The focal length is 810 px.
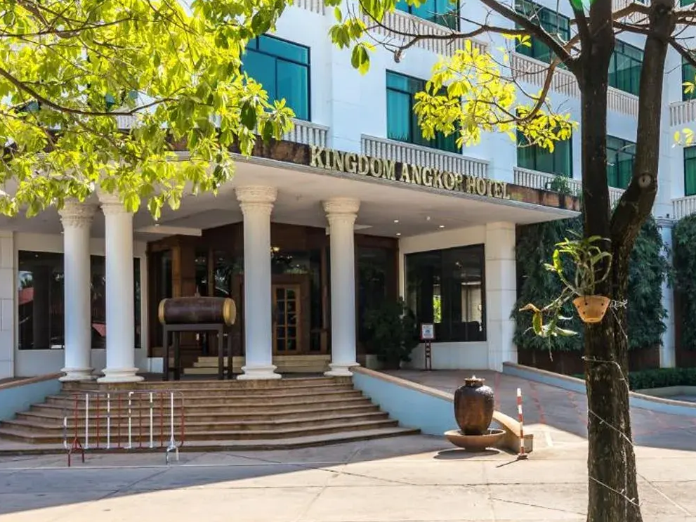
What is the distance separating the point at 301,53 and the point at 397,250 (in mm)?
7362

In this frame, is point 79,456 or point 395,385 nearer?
point 79,456

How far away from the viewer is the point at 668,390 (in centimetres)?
2389

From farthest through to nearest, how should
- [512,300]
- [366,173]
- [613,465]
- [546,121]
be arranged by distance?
[512,300] → [366,173] → [546,121] → [613,465]

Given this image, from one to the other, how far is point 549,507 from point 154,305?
17323 millimetres

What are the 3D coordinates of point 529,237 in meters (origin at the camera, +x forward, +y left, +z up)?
(22.26, -5.08, 0.65)

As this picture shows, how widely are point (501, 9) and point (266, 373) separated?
1303cm

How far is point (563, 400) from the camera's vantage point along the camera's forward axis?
18.5 m

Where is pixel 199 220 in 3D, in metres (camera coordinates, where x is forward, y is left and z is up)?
(21.67, 3.68, 0.97)

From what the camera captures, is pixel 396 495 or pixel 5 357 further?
pixel 5 357

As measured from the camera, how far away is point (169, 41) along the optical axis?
7270 mm

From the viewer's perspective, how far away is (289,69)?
20046mm

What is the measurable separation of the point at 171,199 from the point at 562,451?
25.6ft

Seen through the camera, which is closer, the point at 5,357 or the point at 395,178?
the point at 395,178

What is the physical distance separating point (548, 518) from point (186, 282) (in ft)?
53.2

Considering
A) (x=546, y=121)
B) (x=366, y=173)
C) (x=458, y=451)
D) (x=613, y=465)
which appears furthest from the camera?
(x=366, y=173)

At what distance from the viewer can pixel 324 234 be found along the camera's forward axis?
905 inches

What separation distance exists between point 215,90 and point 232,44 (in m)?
0.42

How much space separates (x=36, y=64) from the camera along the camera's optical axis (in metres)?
7.84

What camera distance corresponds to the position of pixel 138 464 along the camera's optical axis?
42.4 ft

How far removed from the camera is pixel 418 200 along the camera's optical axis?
18892 millimetres

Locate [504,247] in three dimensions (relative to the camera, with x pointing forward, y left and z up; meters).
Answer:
(22.39, -4.39, 0.37)

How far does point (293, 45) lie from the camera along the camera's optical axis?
20.2 metres
